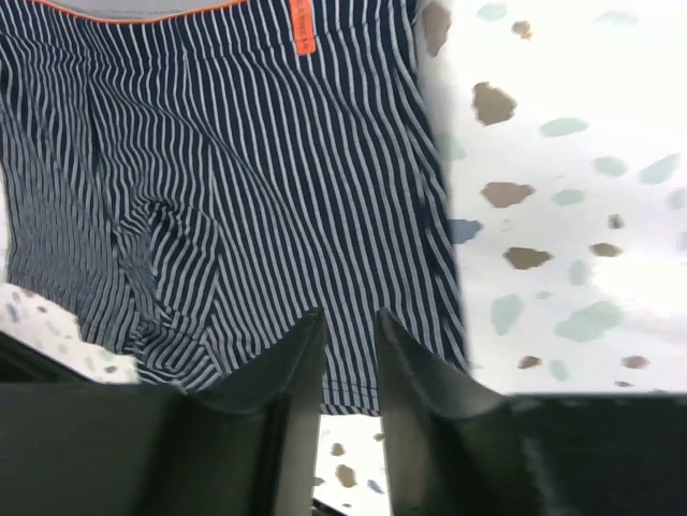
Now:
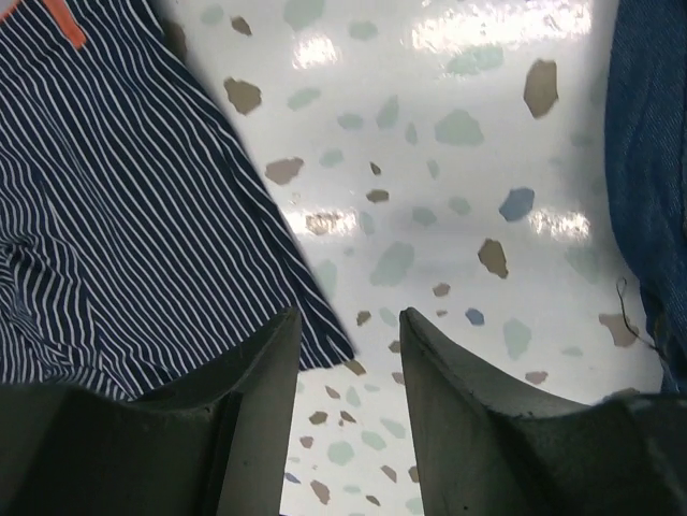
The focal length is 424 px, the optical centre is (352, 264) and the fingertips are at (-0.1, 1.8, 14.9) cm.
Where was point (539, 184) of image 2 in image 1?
out of view
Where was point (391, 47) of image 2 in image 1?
out of view
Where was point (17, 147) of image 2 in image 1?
[195, 119]
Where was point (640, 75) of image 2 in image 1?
out of view
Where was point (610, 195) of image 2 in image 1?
out of view
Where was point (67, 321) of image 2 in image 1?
[187, 292]
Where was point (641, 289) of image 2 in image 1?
out of view
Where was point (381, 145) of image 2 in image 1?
[634, 200]
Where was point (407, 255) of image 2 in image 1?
[612, 317]
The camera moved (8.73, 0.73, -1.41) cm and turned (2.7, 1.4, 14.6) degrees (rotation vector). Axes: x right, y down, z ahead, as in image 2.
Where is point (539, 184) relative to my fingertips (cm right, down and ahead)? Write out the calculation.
Match in image 1: out of view, so can't triangulate
Depth by eye ≈ 17.4 cm
Right of the camera = (x - centre x) * depth / focal length = (539 - 352) * 17.4 / 424 = 7.7 cm
Down from the camera = (y - centre y) * depth / focal length = (184 - 264) * 17.4 / 424 = -3.3 cm
From the fingertips = (right, down, depth) - fingertips = (7.7, -3.3, 17.4) - (-0.1, 1.8, 14.9) = (7.8, -5.1, 2.5) cm
Would the fingertips close on that exact spot? no
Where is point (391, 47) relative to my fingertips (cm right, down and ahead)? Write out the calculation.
Match in image 1: out of view, so can't triangulate
Depth by eye ≈ 17.1 cm
Right of the camera = (x - centre x) * depth / focal length = (391 - 352) * 17.1 / 424 = 1.6 cm
Down from the camera = (y - centre y) * depth / focal length = (47 - 264) * 17.1 / 424 = -8.8 cm
From the fingertips = (right, down, depth) - fingertips = (1.6, -8.8, 17.1) - (-0.1, 1.8, 14.9) = (1.7, -10.6, 2.2) cm
Would the fingertips close on that exact spot? no
